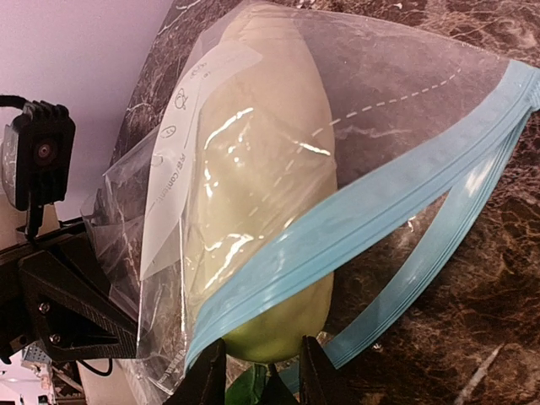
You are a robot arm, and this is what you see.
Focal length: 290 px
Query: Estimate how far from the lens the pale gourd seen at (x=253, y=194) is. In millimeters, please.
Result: Around 101 millimeters
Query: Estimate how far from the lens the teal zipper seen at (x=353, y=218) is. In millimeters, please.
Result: Around 95 millimeters
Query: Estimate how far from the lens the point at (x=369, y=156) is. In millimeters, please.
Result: Around 128 millimeters
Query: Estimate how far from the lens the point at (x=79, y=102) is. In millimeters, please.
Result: Around 475 millimeters
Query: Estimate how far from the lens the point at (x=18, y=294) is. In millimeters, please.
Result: Around 112 millimeters
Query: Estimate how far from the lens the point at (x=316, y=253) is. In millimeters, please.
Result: Around 90 millimeters
